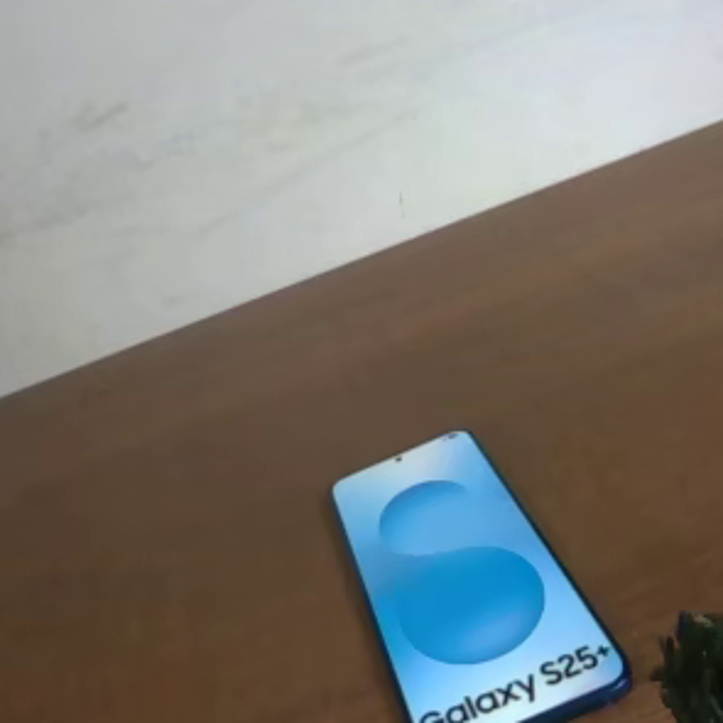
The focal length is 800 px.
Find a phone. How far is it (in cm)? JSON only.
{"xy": [503, 655], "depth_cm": 27.8}
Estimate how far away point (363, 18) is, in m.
0.554
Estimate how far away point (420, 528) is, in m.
0.345
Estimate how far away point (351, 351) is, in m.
0.513
